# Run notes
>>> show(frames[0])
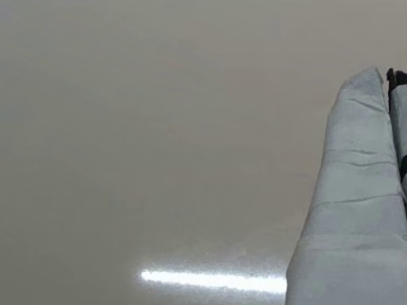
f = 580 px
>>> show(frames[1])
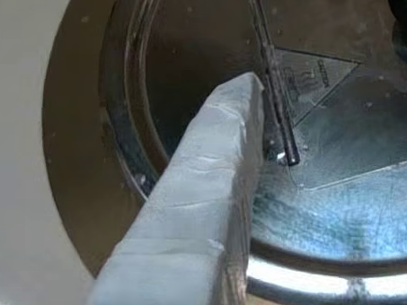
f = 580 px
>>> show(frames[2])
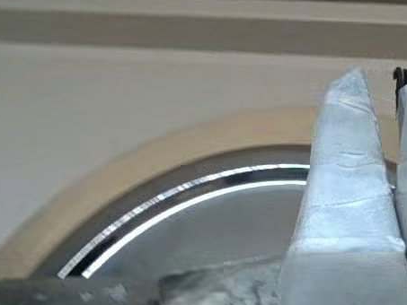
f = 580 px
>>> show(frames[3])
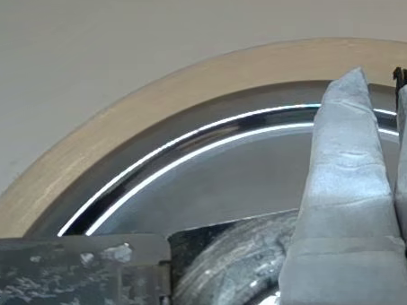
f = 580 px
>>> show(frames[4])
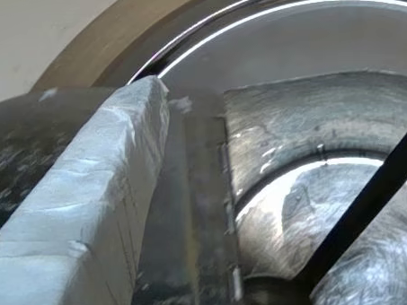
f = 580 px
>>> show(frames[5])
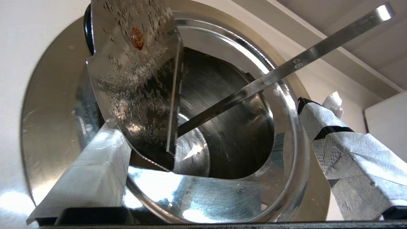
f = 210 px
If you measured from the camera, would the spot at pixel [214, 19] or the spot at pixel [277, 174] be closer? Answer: The spot at pixel [277, 174].
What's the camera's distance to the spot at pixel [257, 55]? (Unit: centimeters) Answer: 26 centimeters.
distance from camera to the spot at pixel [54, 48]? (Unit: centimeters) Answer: 17 centimeters.
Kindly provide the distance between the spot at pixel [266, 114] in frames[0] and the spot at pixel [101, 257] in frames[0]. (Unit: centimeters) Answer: 8 centimeters.
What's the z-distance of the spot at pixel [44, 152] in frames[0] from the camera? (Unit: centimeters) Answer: 26 centimeters.
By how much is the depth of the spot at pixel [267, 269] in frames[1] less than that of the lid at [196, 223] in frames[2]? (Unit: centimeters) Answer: 5 centimeters.
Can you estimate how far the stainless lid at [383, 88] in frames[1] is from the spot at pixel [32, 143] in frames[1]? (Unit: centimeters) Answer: 16 centimeters.
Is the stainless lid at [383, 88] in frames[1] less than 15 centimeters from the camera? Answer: Nope.
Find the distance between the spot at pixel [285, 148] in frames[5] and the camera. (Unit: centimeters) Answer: 23 centimeters.
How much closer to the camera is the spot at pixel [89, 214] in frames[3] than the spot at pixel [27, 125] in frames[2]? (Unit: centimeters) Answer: 10 centimeters.
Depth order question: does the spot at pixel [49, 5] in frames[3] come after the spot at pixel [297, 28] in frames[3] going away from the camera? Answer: Yep.
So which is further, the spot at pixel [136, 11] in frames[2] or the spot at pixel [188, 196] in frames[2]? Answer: The spot at pixel [136, 11] in frames[2].
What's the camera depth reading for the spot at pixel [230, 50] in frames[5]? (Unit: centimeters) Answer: 25 centimeters.
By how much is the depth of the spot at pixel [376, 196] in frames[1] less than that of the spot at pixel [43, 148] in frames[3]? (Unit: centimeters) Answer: 6 centimeters.
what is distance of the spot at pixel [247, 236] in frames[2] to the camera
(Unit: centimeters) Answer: 27 centimeters.
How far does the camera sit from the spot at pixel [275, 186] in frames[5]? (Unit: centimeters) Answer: 21 centimeters.
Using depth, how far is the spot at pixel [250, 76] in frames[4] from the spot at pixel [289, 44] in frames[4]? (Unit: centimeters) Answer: 2 centimeters.
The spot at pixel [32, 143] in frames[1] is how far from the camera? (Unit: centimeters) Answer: 29 centimeters.
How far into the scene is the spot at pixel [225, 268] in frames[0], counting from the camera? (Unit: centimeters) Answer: 21 centimeters.
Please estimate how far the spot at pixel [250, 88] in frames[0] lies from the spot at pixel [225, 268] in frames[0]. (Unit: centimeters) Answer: 8 centimeters.
